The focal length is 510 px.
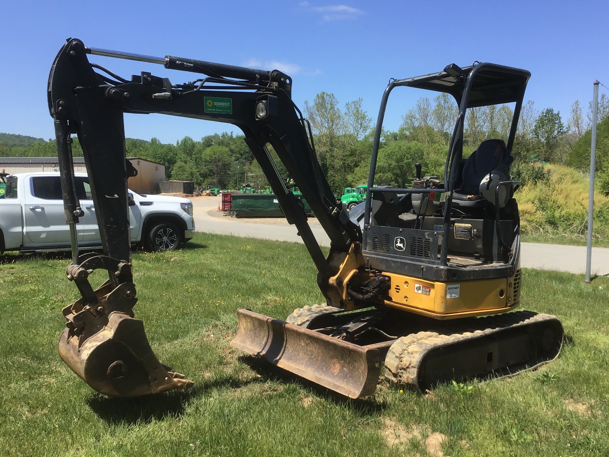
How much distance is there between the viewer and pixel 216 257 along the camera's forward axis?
40.5 ft

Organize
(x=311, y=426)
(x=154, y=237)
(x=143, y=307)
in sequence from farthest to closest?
1. (x=154, y=237)
2. (x=143, y=307)
3. (x=311, y=426)

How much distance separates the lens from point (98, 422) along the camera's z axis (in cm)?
405

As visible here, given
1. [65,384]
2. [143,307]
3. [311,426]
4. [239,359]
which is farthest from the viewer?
[143,307]

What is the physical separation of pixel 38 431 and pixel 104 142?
229cm

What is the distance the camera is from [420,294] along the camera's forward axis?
5.00 metres

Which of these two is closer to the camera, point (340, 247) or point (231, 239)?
point (340, 247)

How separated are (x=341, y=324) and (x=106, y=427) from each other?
10.3 ft

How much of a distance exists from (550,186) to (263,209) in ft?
50.0

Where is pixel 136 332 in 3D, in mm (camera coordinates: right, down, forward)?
(-1316, 816, 3993)

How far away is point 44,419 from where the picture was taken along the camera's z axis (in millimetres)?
4106

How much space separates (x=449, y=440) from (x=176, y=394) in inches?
94.0

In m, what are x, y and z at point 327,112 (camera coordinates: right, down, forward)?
(2.46, -12.15, 53.08)

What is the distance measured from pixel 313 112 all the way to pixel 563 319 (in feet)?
157

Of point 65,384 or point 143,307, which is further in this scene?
point 143,307

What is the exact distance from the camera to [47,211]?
443 inches

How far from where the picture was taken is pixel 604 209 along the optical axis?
20554mm

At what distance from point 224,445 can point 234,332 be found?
118 inches

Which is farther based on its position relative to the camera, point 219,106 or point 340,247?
point 340,247

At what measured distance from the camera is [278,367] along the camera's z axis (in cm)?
546

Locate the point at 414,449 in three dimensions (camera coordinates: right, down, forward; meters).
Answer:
(0.81, 1.64, 3.76)

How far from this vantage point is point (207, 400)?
14.9ft

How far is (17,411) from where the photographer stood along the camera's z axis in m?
4.29
